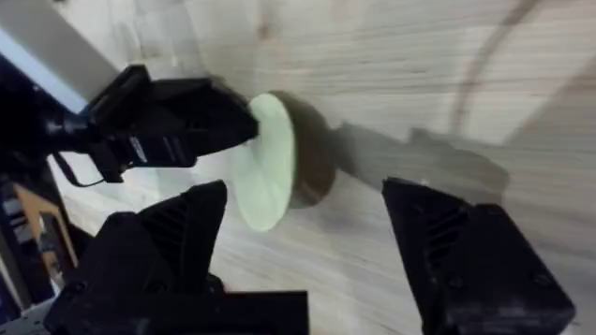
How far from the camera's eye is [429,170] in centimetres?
22.5

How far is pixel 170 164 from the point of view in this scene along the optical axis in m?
0.28

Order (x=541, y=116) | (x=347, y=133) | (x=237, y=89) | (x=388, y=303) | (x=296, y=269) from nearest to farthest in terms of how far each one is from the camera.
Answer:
(x=541, y=116)
(x=347, y=133)
(x=388, y=303)
(x=237, y=89)
(x=296, y=269)

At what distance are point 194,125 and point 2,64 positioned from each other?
141mm

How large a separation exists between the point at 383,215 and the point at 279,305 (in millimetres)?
171

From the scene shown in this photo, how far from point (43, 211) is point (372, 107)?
1.52m

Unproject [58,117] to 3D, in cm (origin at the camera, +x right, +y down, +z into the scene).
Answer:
(-19.6, -4.1, 28.2)

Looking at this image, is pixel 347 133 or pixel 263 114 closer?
pixel 347 133

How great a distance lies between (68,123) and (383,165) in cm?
24.3

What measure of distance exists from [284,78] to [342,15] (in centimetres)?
7.1

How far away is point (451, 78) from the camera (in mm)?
198

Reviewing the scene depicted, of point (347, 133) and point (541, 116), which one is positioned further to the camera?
point (347, 133)

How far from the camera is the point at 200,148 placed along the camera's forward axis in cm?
27.7

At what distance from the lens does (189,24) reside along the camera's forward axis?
1.086 feet

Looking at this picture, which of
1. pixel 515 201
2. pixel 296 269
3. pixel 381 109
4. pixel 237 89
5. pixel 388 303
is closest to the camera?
pixel 515 201

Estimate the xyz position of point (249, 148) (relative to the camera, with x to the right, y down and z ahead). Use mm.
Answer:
(-45, -18, 318)

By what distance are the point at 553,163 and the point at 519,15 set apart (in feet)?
0.26

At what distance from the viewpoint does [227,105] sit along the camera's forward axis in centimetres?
30.1

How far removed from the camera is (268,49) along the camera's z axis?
0.915 feet

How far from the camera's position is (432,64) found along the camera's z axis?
0.20 m

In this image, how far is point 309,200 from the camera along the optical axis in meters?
0.30

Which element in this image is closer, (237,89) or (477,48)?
(477,48)

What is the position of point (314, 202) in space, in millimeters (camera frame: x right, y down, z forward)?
(14, 31, 301)
